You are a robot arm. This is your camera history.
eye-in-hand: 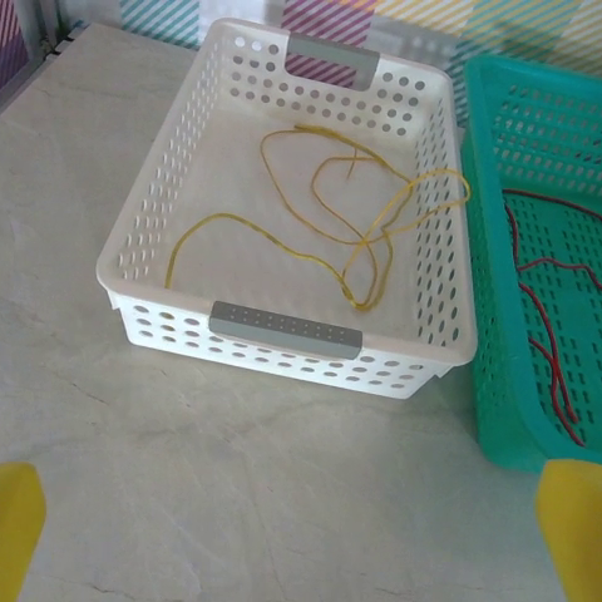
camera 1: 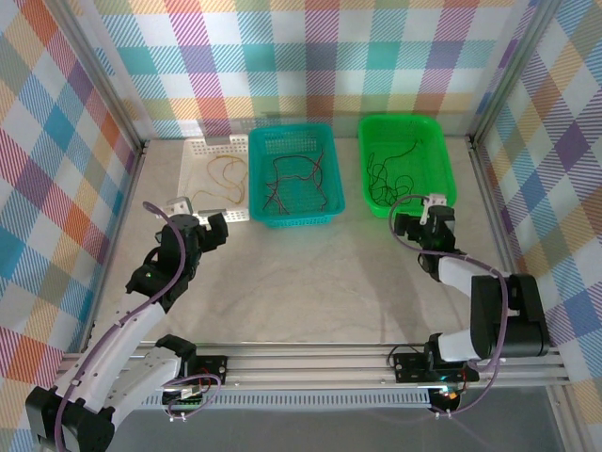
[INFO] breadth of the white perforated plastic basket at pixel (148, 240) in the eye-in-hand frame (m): 0.21
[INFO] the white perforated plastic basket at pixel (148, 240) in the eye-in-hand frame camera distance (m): 0.33
